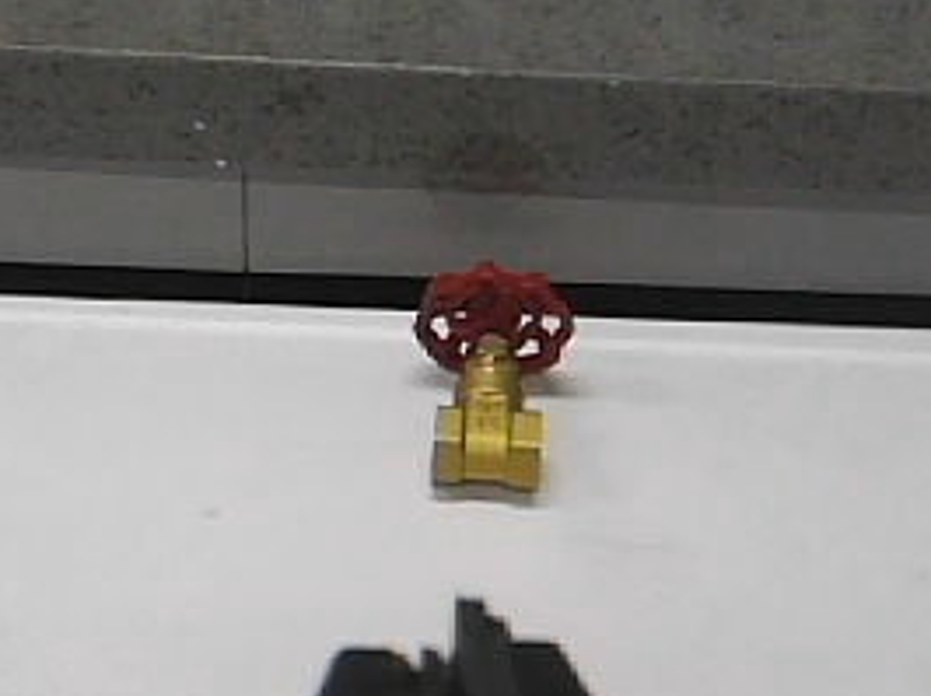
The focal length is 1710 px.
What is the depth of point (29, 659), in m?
0.47
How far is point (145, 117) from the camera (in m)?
0.57
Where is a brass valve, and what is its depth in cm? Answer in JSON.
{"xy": [488, 431], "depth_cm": 52.7}
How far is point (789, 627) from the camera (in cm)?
49.2
